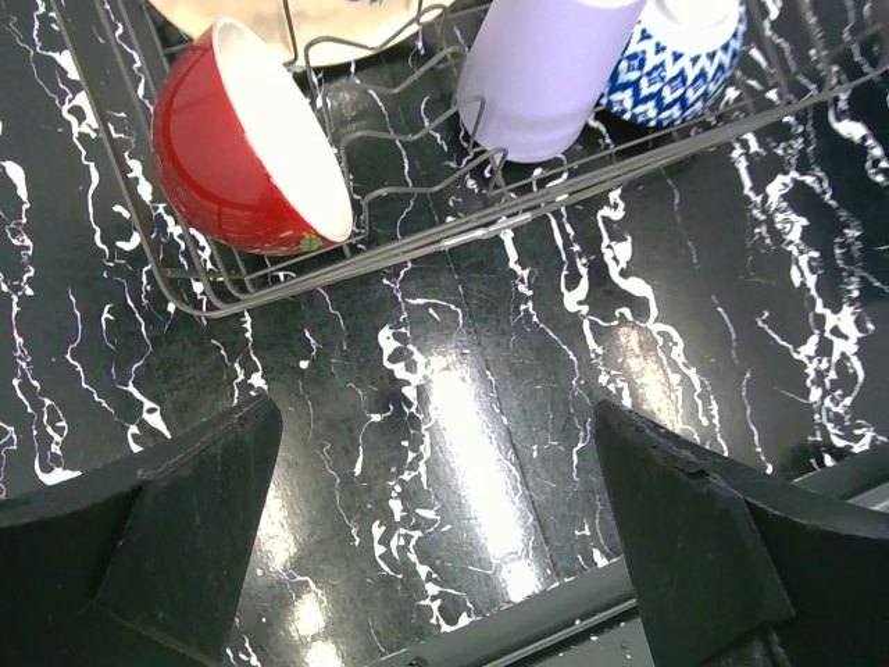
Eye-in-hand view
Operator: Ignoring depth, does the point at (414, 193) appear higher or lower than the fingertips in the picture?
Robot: higher
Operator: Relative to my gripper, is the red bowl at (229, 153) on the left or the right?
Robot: left
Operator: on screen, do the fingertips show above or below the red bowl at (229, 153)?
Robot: below
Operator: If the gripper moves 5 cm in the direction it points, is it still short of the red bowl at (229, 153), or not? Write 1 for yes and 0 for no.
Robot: 1
